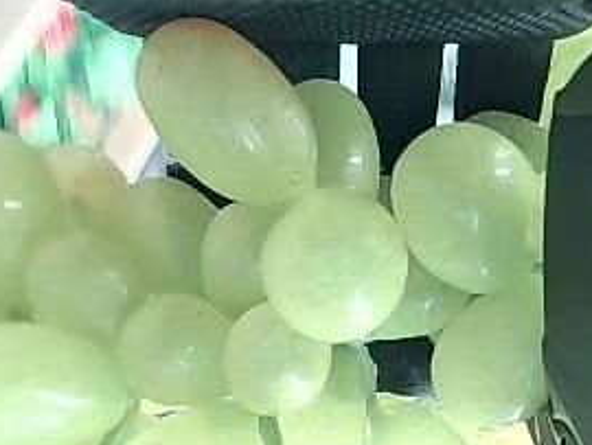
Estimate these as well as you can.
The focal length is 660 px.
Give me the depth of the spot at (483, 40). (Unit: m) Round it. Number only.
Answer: 0.09
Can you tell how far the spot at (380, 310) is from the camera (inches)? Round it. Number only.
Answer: 3
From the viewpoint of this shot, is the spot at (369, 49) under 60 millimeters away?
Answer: no
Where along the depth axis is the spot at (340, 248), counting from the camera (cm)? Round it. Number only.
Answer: 8
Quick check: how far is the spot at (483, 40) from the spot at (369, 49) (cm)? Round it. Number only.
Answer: 2
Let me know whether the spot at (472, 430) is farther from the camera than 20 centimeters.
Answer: no
